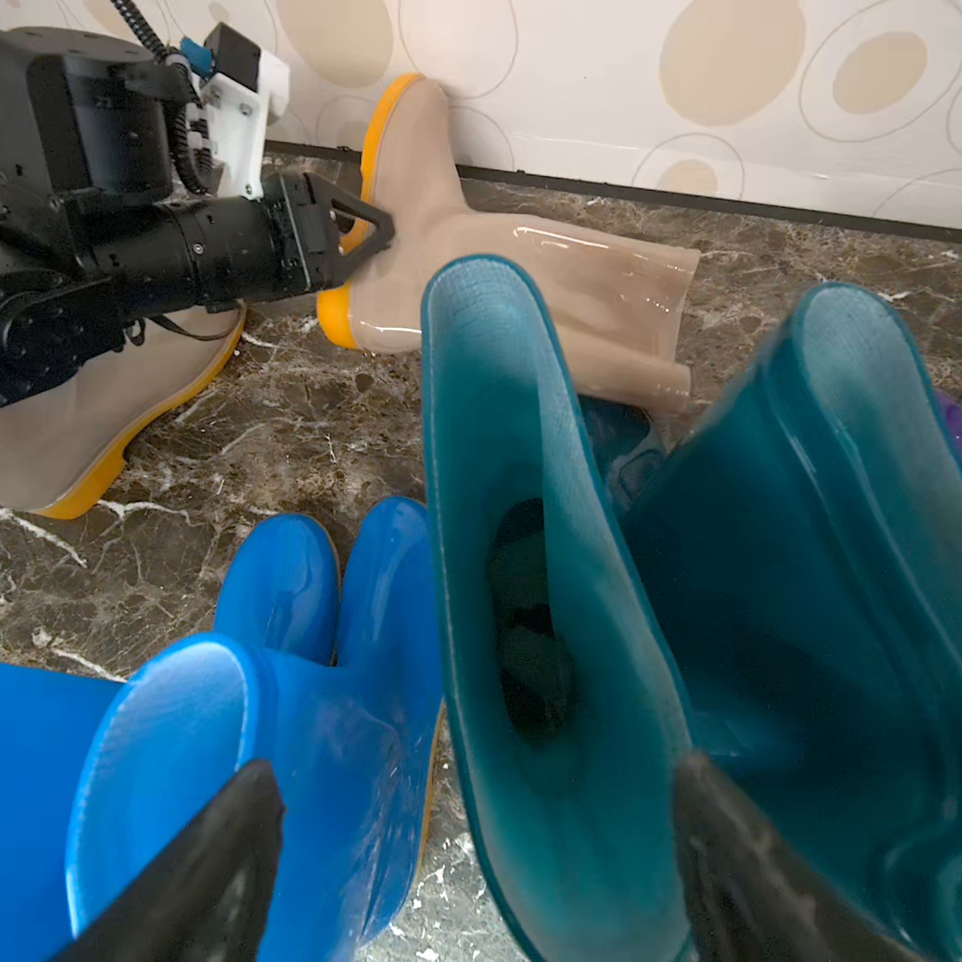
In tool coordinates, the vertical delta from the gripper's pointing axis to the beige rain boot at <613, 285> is 26 mm up.
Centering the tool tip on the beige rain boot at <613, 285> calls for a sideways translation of 104 mm right.
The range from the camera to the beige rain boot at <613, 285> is 415 mm.
